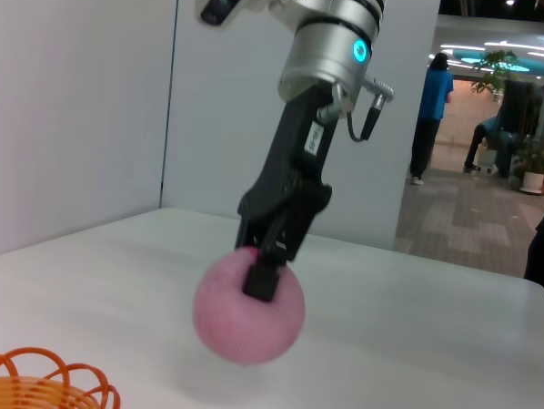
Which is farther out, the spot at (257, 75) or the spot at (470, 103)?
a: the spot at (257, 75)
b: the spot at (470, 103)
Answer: b
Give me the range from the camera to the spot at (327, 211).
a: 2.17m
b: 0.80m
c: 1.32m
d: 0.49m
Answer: b
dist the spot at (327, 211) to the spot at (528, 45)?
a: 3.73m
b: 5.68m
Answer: a
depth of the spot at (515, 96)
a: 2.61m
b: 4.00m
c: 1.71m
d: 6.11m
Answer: b
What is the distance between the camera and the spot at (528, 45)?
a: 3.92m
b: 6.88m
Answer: a
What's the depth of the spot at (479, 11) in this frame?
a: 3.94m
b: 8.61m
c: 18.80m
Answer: a
